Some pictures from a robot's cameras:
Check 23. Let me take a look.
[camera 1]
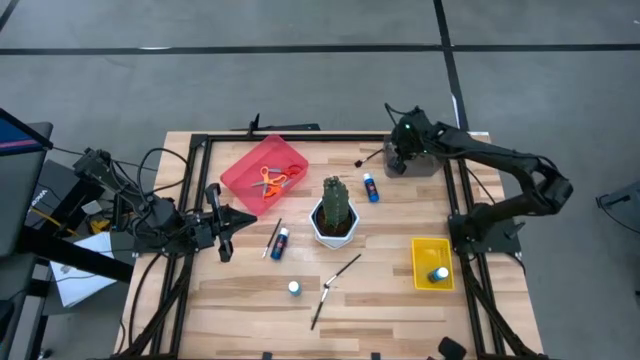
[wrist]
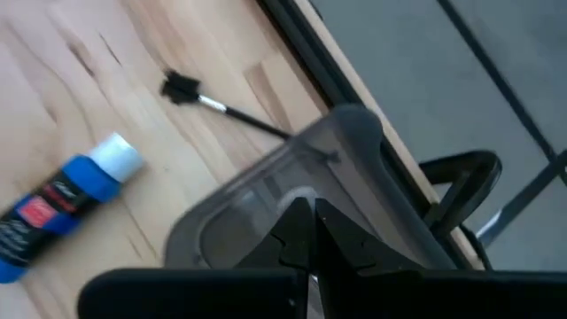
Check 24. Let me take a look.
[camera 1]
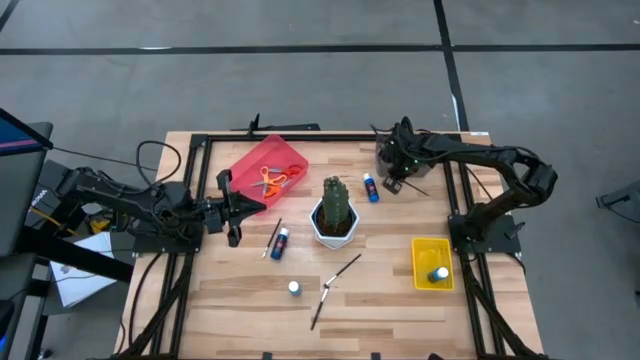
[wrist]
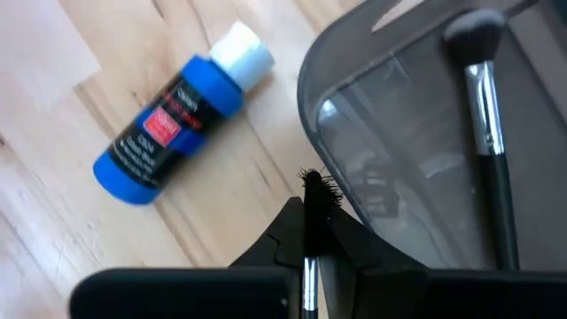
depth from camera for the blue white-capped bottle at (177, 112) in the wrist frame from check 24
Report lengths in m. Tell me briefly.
Approximately 0.130 m.
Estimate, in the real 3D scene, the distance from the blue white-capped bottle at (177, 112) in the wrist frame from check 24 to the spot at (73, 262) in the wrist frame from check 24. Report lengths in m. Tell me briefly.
Around 0.118 m, point to point.
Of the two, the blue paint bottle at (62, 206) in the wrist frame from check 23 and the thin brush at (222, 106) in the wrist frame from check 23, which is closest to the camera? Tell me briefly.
The blue paint bottle sits closer.
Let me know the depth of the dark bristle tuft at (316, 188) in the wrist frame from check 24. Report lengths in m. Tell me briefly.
Roughly 0.103 m from the viewpoint.
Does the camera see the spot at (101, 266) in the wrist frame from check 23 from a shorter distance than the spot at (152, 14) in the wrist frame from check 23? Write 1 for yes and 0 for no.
1
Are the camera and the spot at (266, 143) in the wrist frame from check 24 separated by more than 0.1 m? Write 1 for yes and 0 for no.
1
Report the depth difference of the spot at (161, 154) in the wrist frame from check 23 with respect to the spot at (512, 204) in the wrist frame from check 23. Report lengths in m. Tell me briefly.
I'd say -1.199 m.
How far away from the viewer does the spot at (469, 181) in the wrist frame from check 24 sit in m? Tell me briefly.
Close to 0.151 m.
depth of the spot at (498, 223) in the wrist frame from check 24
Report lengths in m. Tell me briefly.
Maybe 0.138 m.
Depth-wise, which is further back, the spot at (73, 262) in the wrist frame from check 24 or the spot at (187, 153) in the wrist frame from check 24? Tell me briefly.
The spot at (73, 262) in the wrist frame from check 24.
